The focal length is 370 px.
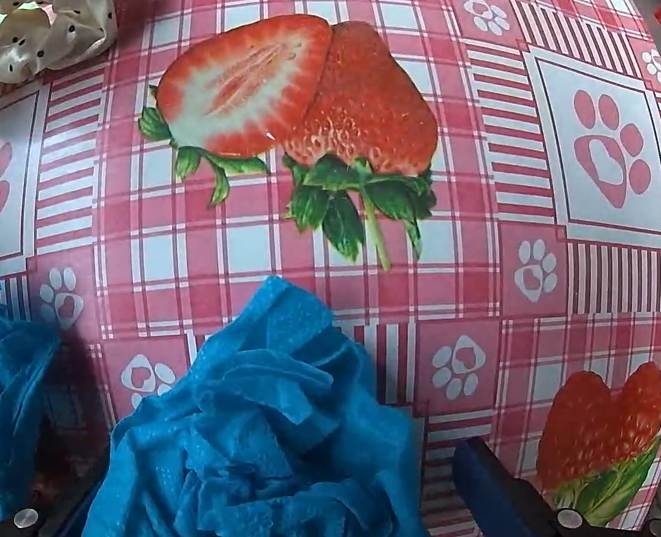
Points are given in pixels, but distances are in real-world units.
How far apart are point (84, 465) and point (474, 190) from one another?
0.147 meters

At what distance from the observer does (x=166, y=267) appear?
0.091 meters

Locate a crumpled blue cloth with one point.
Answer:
[257, 491]

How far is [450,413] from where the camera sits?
0.097m

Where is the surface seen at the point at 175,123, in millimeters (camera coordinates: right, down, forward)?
(-42, -42, 92)

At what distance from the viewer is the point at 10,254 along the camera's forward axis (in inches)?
3.39

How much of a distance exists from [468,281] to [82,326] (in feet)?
0.363

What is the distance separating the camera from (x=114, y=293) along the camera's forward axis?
89 mm

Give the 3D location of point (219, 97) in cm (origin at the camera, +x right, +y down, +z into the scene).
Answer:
(-3.0, -5.0, 9.4)

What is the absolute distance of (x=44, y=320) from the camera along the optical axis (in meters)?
0.087

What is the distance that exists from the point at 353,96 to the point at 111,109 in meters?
0.071

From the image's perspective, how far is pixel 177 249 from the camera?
0.091 meters

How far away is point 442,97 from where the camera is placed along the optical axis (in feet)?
0.323

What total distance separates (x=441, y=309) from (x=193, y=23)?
11.4cm

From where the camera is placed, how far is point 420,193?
0.097 metres
